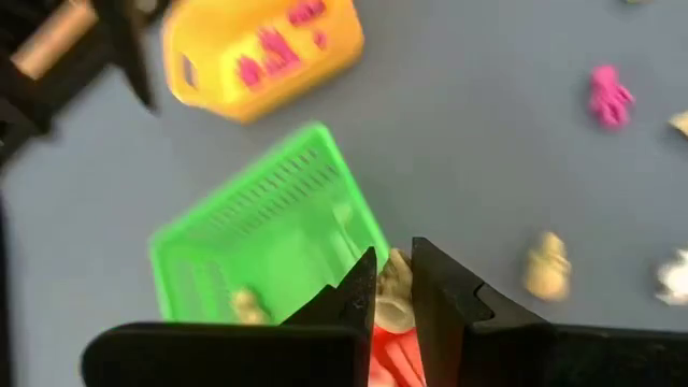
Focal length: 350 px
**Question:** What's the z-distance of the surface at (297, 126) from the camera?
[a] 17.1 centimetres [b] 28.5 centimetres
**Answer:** b

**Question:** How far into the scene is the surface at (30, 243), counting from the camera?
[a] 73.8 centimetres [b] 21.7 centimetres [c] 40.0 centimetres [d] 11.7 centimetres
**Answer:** c

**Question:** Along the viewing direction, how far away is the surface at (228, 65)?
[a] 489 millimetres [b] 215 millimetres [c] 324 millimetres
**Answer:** c

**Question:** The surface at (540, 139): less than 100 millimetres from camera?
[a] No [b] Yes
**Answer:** a

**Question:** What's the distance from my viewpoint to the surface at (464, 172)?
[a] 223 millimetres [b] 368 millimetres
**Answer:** a

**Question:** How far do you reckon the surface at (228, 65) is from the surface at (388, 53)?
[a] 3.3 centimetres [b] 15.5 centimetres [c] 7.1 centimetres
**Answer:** b

